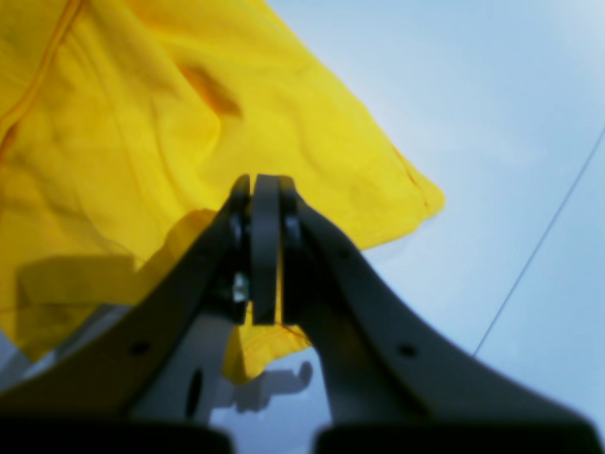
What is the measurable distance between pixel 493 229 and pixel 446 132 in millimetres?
69

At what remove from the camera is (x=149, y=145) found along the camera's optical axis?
0.17m

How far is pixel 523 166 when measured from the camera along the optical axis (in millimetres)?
237

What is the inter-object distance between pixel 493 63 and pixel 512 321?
0.544 ft

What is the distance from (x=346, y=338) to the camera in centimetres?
7.1

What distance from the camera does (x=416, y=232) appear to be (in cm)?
21.7

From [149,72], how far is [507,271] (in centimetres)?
24.3

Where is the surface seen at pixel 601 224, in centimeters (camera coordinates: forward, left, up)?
(24.9, -20.0, 0.2)

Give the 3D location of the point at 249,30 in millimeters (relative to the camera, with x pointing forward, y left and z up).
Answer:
(183, 29, 105)

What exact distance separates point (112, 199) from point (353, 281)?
13.7 centimetres

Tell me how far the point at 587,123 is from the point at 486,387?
0.890 ft

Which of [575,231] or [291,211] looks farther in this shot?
[575,231]

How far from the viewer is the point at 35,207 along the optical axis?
154mm

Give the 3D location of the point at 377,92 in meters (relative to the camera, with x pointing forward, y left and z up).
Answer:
(0.211, -0.044, 0.080)

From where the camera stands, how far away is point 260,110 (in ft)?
0.61

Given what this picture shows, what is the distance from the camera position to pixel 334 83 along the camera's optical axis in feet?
0.65

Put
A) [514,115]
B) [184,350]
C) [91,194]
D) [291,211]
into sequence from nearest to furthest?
[184,350] < [291,211] < [91,194] < [514,115]

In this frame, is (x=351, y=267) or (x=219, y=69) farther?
(x=219, y=69)

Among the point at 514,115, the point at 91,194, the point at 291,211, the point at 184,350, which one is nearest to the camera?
the point at 184,350

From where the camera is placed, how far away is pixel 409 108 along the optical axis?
8.56 inches

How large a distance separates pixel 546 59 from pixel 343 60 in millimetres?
144

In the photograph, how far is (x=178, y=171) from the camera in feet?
0.56

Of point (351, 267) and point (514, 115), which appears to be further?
point (514, 115)
